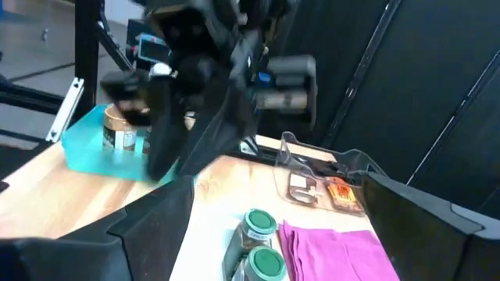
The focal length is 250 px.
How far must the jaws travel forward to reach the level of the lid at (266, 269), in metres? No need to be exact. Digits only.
0.10
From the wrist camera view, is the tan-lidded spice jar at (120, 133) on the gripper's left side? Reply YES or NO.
YES
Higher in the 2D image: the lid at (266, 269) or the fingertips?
the fingertips
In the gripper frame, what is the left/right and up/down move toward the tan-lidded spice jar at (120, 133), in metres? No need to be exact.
left: 0.25, then down: 0.09
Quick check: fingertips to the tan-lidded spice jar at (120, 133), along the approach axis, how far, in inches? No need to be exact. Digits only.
14
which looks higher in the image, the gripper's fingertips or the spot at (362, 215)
the gripper's fingertips
